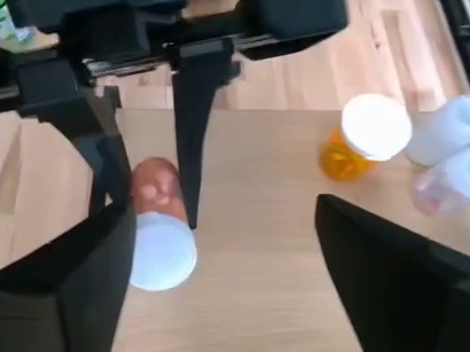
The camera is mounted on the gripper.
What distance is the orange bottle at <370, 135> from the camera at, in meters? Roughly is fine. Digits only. 0.24
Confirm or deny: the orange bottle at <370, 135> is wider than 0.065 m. no
